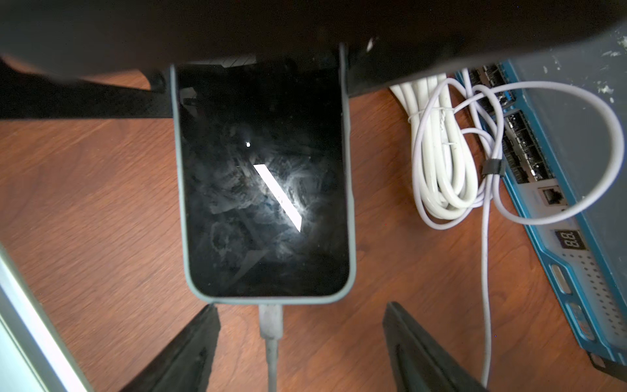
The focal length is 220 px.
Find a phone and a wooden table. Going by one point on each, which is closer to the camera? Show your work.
Phone: at (265, 177), depth ≈ 9.3 cm
Wooden table: at (85, 203), depth ≈ 15.7 cm
Compare the depths: 9.3 < 15.7
Closer: phone
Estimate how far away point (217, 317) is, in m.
0.09
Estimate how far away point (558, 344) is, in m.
0.20
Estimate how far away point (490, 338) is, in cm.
18.3
